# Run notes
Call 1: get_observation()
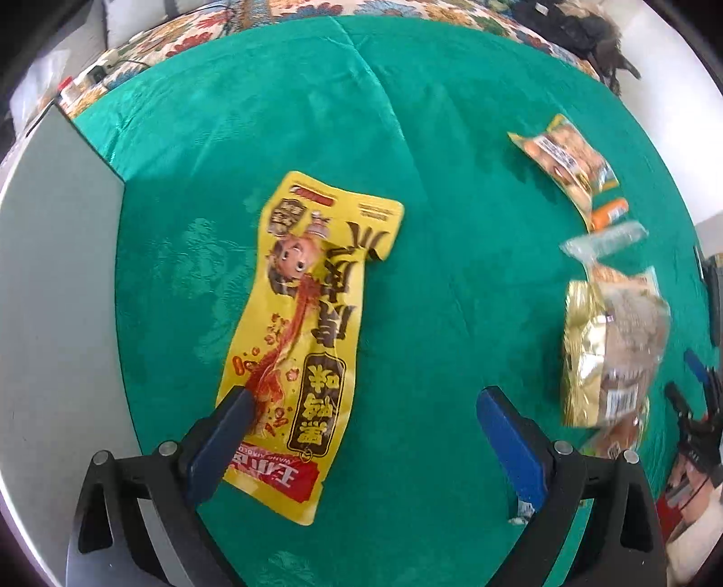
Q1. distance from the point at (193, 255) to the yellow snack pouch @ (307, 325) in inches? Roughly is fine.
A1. 3 inches

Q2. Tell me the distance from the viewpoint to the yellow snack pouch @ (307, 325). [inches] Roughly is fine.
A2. 5 inches

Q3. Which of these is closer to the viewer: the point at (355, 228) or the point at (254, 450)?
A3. The point at (254, 450)

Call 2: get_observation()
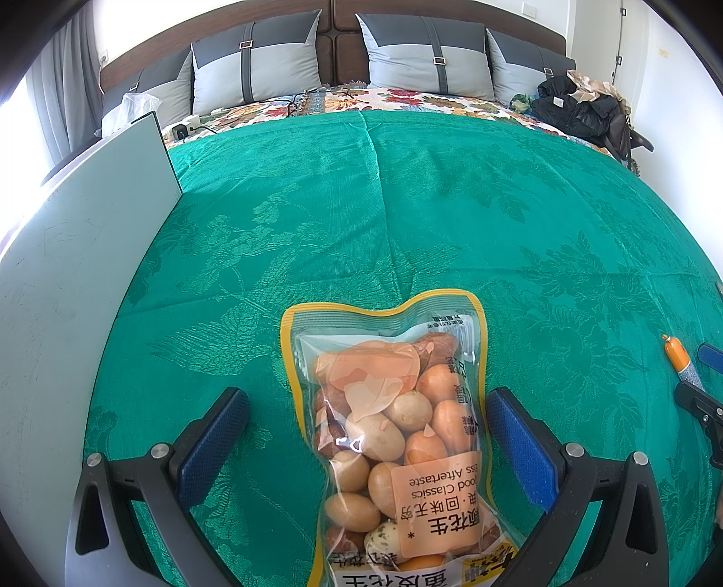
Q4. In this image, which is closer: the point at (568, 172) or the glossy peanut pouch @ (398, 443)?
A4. The glossy peanut pouch @ (398, 443)

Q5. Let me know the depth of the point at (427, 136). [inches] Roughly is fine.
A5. 11 inches

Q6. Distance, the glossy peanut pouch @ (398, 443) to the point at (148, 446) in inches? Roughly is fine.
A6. 5 inches

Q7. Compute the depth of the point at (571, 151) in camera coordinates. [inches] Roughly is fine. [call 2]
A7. 14 inches

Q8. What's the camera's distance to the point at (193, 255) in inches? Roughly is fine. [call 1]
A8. 5 inches

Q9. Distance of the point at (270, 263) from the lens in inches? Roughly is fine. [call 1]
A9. 5 inches

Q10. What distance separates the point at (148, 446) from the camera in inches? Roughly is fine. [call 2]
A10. 4 inches

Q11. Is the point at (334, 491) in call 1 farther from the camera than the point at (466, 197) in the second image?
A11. No

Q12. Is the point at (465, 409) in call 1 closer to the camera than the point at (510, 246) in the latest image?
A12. Yes

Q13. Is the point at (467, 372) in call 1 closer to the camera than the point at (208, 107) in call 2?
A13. Yes

